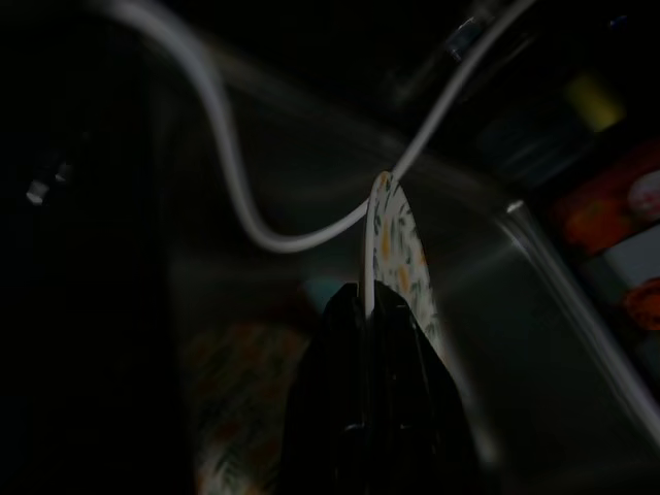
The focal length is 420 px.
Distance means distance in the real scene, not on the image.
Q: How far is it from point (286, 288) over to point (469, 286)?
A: 28.4 centimetres
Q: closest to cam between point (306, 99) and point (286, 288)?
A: Point (306, 99)
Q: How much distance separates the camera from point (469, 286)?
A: 58.0 centimetres
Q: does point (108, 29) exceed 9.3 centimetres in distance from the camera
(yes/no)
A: Yes
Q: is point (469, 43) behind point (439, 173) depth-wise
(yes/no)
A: No
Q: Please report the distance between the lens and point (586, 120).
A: 52.5 centimetres
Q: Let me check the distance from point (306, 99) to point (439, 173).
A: 20.6 centimetres
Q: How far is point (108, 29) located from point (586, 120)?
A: 54.1 centimetres
